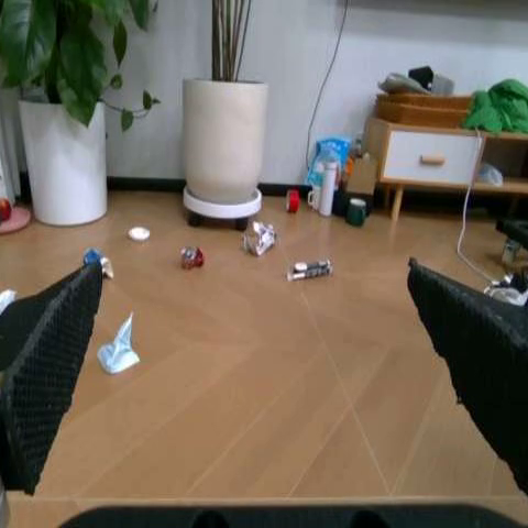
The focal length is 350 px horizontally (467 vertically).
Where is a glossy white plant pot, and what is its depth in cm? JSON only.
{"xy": [64, 151], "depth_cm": 153.4}
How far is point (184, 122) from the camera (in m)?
1.64
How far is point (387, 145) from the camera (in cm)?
178.3
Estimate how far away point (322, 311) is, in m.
1.18
